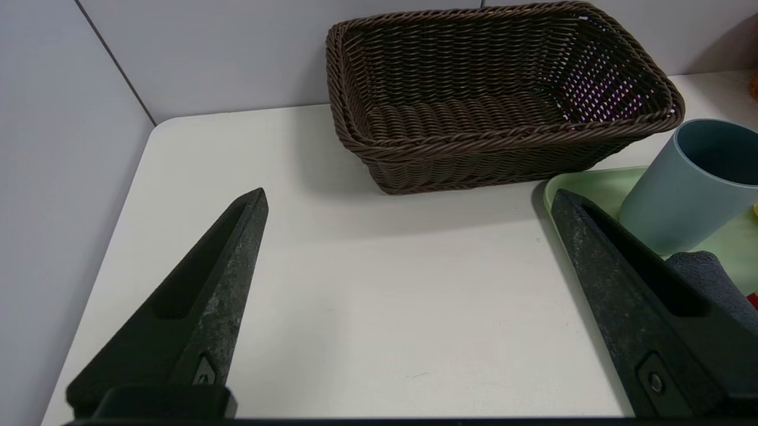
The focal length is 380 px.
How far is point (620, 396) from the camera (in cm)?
27.4
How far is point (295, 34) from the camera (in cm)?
41.3
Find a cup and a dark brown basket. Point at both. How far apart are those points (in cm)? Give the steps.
Cup: at (696, 188), depth ≈ 27.0 cm
Dark brown basket: at (490, 95), depth ≈ 46.7 cm
Offset across the image ≈ 15.3 cm
Depth offset = 46.7 - 27.0 = 19.7 cm
Total distance = √(offset across the image² + depth offset²) = √(15.3² + 19.7²) = 24.9 cm
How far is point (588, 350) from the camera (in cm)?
29.4
